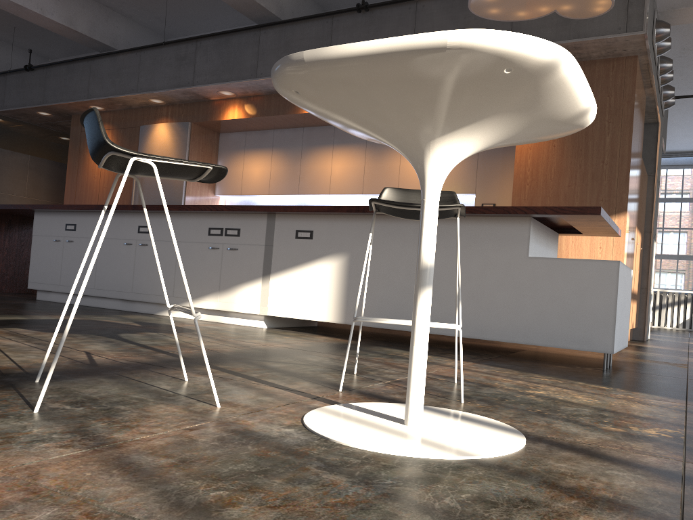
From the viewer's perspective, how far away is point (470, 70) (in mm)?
1339

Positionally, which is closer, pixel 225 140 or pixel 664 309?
pixel 225 140

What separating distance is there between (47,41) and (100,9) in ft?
7.18

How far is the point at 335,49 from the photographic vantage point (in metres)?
1.41

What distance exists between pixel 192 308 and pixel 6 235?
255 inches

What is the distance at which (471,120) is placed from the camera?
5.04 feet

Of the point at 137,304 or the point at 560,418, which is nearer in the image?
the point at 560,418

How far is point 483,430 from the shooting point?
1.69 m

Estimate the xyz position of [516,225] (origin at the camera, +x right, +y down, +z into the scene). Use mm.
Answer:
(921, -303, 3834)

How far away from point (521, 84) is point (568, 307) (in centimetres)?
251

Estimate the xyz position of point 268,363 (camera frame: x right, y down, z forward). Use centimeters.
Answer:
(-48, 42, 276)

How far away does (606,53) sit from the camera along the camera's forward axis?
5544 millimetres

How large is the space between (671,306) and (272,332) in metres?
11.5

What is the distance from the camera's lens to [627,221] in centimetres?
551

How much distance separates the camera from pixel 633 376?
11.1 ft

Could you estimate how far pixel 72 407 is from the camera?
1.61 m

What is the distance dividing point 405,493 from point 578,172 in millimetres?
5138

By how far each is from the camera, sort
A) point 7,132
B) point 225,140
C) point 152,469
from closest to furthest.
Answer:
point 152,469 < point 225,140 < point 7,132

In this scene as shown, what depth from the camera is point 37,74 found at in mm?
9011

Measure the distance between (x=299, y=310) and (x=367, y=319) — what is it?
93.8 inches

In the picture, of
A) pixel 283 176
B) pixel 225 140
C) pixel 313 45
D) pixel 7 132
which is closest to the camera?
pixel 313 45

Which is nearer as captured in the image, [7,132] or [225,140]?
[225,140]

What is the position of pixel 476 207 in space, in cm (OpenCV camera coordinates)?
(67, -42, 384)
